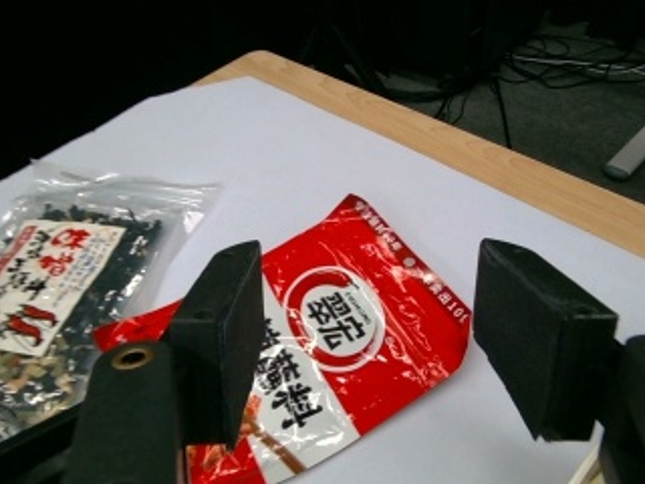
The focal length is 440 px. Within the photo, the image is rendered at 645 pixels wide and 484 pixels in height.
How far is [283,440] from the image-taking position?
10.00 inches

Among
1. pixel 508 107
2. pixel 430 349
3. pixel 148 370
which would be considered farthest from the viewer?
pixel 508 107

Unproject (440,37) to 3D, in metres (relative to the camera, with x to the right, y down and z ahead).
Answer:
(0.405, -0.702, 1.487)

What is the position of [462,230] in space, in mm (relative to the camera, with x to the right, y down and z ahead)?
(111, -9, 345)

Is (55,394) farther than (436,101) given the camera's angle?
No

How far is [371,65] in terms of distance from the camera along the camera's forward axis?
1581mm

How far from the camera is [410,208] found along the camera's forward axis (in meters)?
0.37

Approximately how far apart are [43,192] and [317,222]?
0.908 ft

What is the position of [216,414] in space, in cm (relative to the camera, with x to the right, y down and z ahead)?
(-1.7, 2.8, 7.2)

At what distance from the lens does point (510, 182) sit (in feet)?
1.30

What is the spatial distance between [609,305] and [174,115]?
1.523 ft

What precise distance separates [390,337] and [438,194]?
14.8 centimetres

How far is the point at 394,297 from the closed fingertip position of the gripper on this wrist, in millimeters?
195

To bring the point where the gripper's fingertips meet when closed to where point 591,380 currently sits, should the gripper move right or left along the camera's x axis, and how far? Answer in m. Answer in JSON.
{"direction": "right", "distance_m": 0.032}

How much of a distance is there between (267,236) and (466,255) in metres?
0.16

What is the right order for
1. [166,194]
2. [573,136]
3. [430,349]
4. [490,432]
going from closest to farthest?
[490,432]
[430,349]
[166,194]
[573,136]

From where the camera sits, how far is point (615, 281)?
0.983 ft

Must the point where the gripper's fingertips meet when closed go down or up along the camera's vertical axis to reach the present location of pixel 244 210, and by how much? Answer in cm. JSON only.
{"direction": "up", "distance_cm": 3.4}

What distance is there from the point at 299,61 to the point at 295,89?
3.521 ft

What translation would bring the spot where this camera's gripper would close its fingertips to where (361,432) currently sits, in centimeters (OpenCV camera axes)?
(1.2, 10.5, 14.3)

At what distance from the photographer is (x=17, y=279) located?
13.48 inches

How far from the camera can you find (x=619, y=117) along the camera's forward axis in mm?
1421

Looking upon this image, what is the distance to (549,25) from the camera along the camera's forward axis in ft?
6.05

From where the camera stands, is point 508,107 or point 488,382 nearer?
point 488,382

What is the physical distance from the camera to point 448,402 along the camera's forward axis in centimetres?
26.2

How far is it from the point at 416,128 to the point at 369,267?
214 mm
